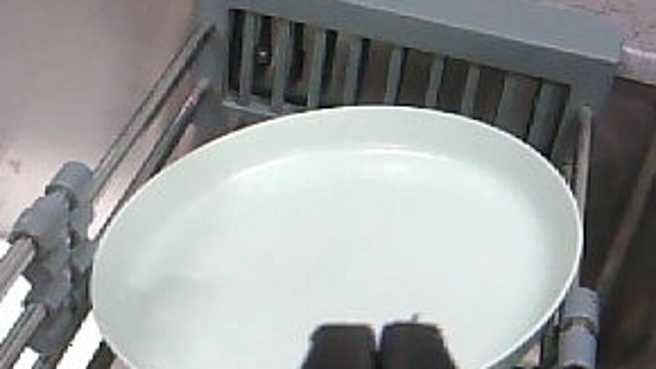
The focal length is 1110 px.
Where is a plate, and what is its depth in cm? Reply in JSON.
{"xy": [333, 216], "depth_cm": 46.1}
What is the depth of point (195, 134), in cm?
52.0
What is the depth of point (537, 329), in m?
0.363
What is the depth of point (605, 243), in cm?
52.2
